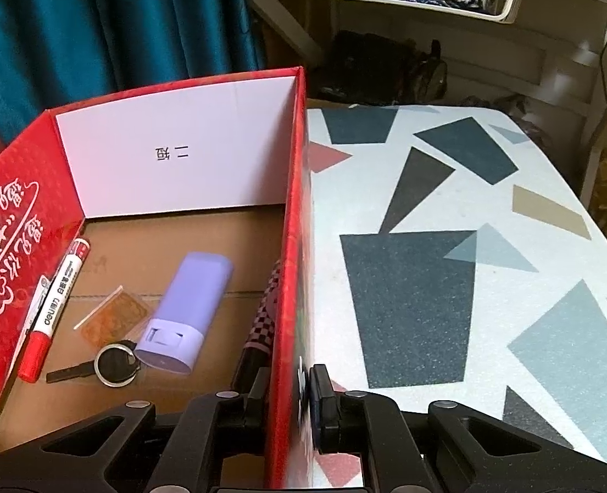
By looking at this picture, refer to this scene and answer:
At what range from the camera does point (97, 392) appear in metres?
0.233

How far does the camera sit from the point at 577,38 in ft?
2.471

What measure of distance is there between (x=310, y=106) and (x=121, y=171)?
2.013ft

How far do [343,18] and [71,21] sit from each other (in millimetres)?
844

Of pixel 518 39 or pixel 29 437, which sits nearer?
pixel 29 437

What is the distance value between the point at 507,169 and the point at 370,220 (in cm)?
18.8

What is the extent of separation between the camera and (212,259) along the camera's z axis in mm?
289

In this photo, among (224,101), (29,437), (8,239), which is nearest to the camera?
(29,437)

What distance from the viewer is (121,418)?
0.076 m

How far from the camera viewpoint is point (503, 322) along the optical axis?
0.264m

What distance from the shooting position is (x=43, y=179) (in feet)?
0.952

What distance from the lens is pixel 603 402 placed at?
20.7cm

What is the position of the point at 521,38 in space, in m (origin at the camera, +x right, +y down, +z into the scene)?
(0.554, -0.545, 0.848)

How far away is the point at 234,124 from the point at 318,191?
0.113m

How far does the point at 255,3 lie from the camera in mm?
704

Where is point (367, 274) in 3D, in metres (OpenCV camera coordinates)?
(0.048, 0.021, 0.307)

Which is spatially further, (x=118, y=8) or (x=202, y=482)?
(x=118, y=8)

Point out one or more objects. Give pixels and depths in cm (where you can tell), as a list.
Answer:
- black key (101, 368): 24.3 cm
- red-capped marker (55, 302): 27.7 cm
- lilac rounded case (187, 312): 25.4 cm
- red cardboard box (290, 225)
